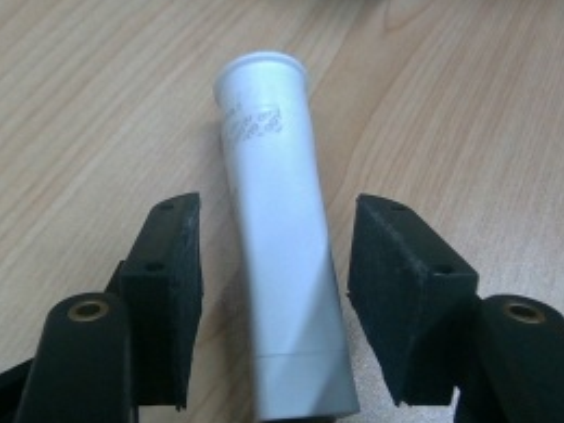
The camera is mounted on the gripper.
The white tube located at (280, 228) and the wooden table located at (534, 122) differ in depth, and the closer of them is the white tube.
